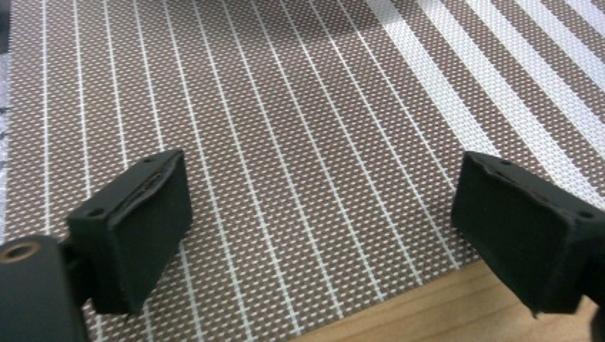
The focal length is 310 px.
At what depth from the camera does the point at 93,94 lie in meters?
0.117

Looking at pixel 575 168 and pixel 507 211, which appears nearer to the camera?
pixel 507 211

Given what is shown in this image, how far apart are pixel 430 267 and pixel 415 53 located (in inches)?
3.43

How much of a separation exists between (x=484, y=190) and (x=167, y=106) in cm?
10.8

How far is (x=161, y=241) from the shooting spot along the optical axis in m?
0.073

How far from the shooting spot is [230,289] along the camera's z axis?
0.089 m

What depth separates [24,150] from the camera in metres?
0.106

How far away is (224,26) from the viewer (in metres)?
0.134

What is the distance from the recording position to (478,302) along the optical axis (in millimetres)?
89

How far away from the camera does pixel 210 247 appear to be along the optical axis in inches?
3.70

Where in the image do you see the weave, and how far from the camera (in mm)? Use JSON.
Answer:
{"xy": [286, 141], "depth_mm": 110}

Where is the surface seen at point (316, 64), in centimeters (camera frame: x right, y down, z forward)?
(0.6, -4.3, 12.6)

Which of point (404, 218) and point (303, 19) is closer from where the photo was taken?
point (404, 218)

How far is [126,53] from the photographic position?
0.126 meters

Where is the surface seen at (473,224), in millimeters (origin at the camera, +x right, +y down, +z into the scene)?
(46, 15, 82)

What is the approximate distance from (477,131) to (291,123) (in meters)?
0.069

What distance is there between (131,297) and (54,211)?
0.187 feet

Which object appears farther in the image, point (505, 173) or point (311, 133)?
point (311, 133)
